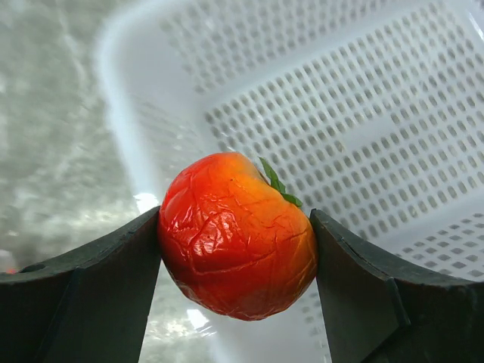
The orange-red fruit measures 7.3 cm across.
